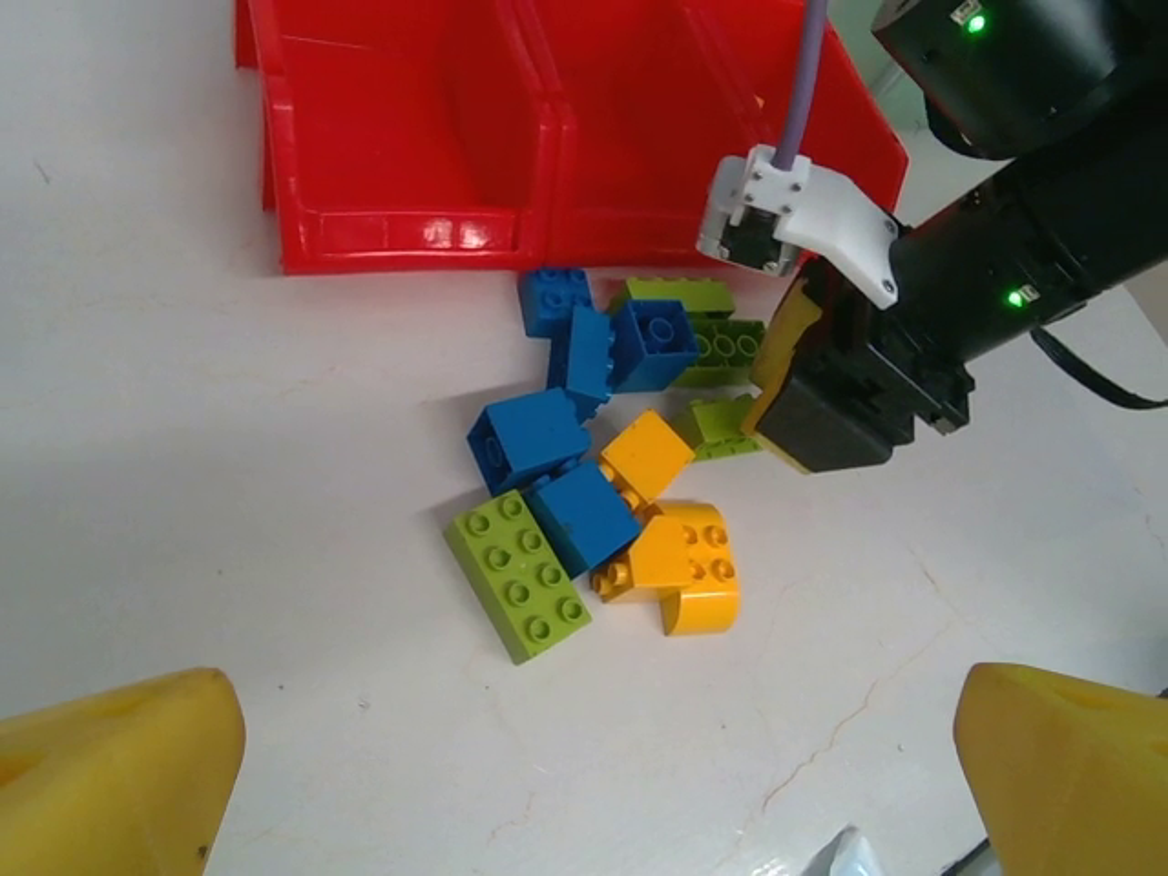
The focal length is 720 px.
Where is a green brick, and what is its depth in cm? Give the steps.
Location: (513, 570)
Edges: (478, 507), (554, 642)
Span in the image = √((554 − 478)² + (642 − 507)²) = 155 px
Actual span ≈ 6.1 cm
Distance = focal length × actual span ÷ span in the image = 720 × 6.1 ÷ 155 = 28.3 cm
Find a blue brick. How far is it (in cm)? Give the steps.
Location: (530, 437)
Edges: (477, 458), (576, 416)
Span in the image = √((576 − 477)² + (458 − 416)²) = 108 px
Actual span ≈ 4.8 cm
Distance = focal length × actual span ÷ span in the image = 720 × 4.8 ÷ 108 = 32.0 cm
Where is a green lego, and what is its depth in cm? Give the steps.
Location: (712, 424)
Edges: (710, 400), (718, 456)
Span in the image = √((718 − 710)² + (456 − 400)²) = 57 px
Actual span ≈ 2.9 cm
Distance = focal length × actual span ÷ span in the image = 720 × 2.9 ÷ 57 = 36.6 cm
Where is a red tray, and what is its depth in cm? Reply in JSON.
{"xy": [444, 132], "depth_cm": 38.6}
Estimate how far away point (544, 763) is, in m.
0.279
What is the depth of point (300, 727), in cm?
25.2
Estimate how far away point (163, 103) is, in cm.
33.5
